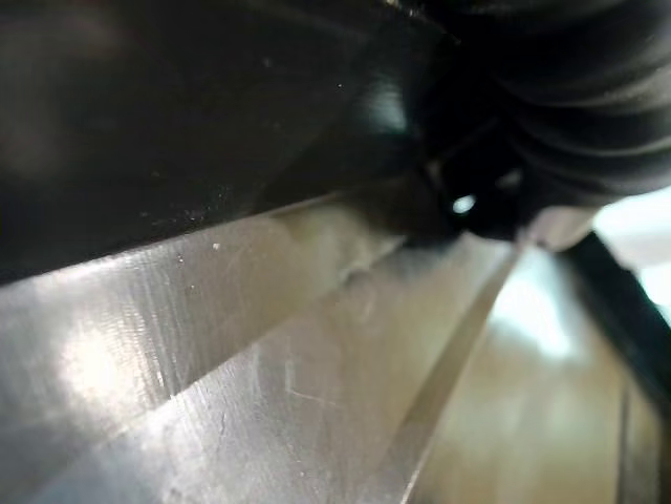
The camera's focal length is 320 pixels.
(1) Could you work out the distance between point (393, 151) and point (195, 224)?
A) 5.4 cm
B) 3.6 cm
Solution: A)
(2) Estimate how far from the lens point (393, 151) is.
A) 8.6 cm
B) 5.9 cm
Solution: A)
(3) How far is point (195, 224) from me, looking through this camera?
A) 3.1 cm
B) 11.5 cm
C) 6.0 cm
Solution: C)
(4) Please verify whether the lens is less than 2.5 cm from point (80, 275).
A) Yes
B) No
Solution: B)
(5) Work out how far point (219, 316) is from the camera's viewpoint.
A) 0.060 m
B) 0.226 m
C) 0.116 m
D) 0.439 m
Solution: A)
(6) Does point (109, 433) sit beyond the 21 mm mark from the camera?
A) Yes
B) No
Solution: A)
